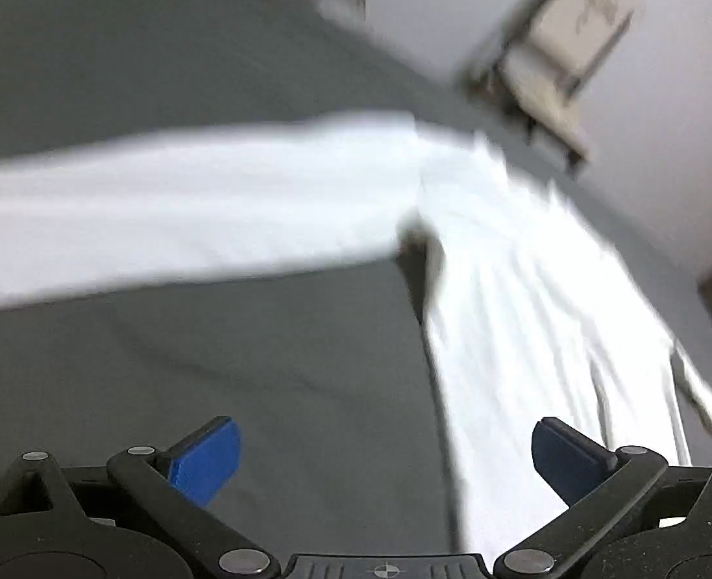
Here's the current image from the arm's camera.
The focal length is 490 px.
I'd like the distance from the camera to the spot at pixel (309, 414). The spot at pixel (309, 414) appears at a camera distance of 25.1 centimeters.
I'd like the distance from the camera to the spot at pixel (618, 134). The spot at pixel (618, 134) appears at a camera distance of 192.9 centimeters.
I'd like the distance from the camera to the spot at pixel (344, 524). The spot at pixel (344, 524) appears at a camera distance of 22.1 centimeters.
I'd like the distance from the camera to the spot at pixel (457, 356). The spot at pixel (457, 356) appears at a camera distance of 34.4 centimeters.
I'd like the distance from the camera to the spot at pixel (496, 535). The spot at pixel (496, 535) appears at a camera distance of 26.3 centimeters.
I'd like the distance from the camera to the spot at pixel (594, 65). The spot at pixel (594, 65) appears at a camera distance of 169.1 centimeters.
